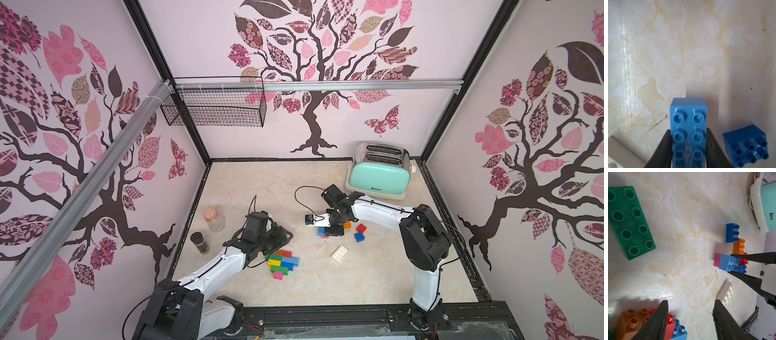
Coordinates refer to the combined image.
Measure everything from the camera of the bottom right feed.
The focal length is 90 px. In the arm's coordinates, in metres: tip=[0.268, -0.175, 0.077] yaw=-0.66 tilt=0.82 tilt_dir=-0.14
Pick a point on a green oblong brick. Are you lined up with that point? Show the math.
Green oblong brick: pixel (624, 221)
Spot straight below the gripper: (661, 285)
Gap right in the picture ≈ -0.044 m
Gap up in the picture ≈ 0.078 m
Picture right, in the arm's axes = (cos(yaw), sin(yaw)) = (cos(-0.66), sin(-0.66)) = (0.790, -0.613)
Picture up, in the arm's axes = (-sin(yaw), cos(yaw)) = (0.613, 0.790)
Move = gap right × picture right + gap up × picture up = -0.044 × (0.790, -0.613) + 0.078 × (0.613, 0.790) = (0.013, 0.089) m
Target = tip + move = (0.268, -0.175) + (0.013, 0.089) = (0.281, -0.086) m
Length of the move = √(0.013² + 0.089²) = 0.090 m
Lined up (within 0.02 m)? 0.090 ≥ 0.02, so no
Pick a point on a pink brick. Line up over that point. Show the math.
Pink brick: pixel (717, 259)
Spot straight below the gripper: (661, 285)
Gap right in the picture ≈ 0.138 m
Gap up in the picture ≈ 0.021 m
Picture right, in the arm's axes = (cos(yaw), sin(yaw)) = (cos(-0.66), sin(-0.66)) = (0.790, -0.613)
Picture up, in the arm's axes = (-sin(yaw), cos(yaw)) = (0.613, 0.790)
Move = gap right × picture right + gap up × picture up = 0.138 × (0.790, -0.613) + 0.021 × (0.613, 0.790) = (0.122, -0.068) m
Target = tip + move = (0.268, -0.175) + (0.122, -0.068) = (0.390, -0.243) m
Length of the move = √(0.122² + (-0.068)²) = 0.140 m
Lined up to begin with (within 0.02 m)? 0.140 ≥ 0.02, so no
